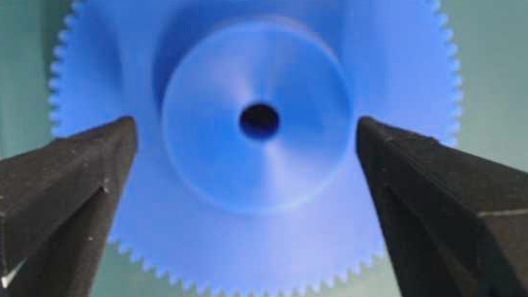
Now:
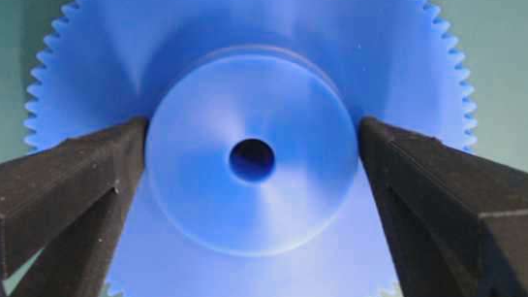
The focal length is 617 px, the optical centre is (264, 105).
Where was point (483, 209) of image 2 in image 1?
on the gripper
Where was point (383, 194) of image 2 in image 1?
on the gripper
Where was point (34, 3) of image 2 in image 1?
out of view
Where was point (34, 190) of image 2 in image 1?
on the gripper
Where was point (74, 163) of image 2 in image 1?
on the gripper
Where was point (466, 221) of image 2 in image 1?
on the gripper
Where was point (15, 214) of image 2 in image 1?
on the gripper
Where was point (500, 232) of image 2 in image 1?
on the gripper
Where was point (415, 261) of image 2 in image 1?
on the gripper
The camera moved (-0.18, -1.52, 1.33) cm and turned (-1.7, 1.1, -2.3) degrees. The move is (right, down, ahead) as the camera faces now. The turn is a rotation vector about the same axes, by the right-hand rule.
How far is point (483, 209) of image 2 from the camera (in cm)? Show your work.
In image 1: it moves with the camera, so can't triangulate
Estimated depth: about 9.6 cm
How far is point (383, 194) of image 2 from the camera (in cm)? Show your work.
In image 1: it moves with the camera, so can't triangulate
Estimated depth: about 14.5 cm
